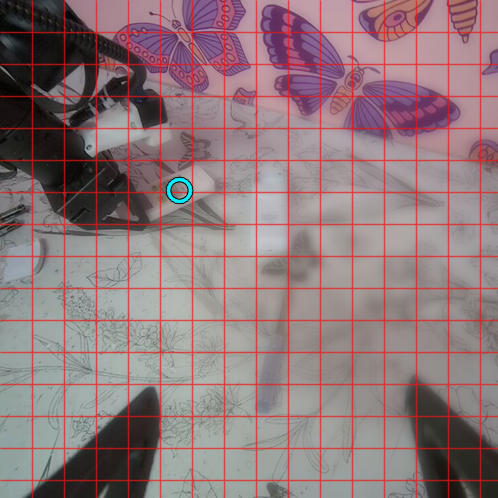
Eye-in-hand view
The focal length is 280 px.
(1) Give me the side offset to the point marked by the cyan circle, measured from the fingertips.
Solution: Left 14.6 centimeters.
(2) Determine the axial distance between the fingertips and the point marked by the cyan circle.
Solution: 33.2 centimeters.
